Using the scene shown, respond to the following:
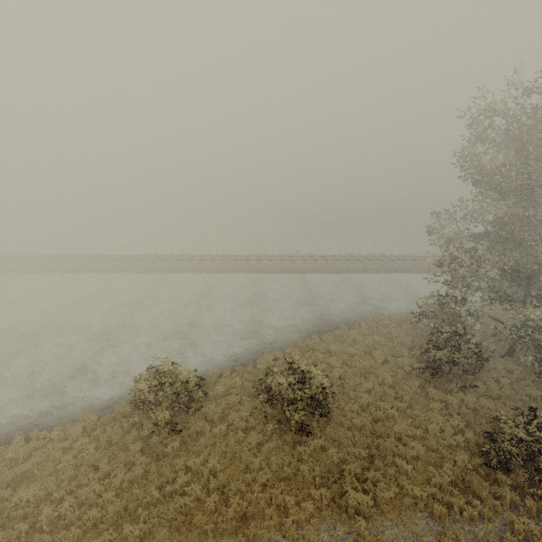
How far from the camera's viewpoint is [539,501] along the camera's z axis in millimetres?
8750

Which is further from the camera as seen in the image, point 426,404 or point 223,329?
point 223,329

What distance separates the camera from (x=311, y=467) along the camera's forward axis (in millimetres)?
10195

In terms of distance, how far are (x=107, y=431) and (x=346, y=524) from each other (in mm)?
9472

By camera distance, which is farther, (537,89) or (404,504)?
(537,89)

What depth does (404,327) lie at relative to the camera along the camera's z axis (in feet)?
64.6

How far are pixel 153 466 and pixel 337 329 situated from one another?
13.9 meters

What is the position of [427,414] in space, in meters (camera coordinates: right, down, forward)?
(7.11, 6.53, 12.34)

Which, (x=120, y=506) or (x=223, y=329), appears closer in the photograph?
(x=120, y=506)

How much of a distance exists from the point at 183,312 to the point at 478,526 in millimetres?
20106

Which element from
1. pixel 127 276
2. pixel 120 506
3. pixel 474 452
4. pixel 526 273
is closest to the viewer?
pixel 120 506

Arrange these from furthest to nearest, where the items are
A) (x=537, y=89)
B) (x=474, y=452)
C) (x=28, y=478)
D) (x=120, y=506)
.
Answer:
(x=537, y=89) → (x=474, y=452) → (x=28, y=478) → (x=120, y=506)

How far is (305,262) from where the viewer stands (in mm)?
33500

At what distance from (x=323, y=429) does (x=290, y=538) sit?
4.26 meters

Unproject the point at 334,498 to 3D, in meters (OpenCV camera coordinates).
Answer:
(2.18, 7.74, 9.22)

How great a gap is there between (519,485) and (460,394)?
3.99 metres

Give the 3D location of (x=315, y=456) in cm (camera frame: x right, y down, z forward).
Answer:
(174, 724, 1060)

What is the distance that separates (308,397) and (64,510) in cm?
881

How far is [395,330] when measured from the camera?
1894 cm

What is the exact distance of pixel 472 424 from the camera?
38.8 ft

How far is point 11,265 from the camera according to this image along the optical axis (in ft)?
100

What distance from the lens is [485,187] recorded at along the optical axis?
1321 centimetres
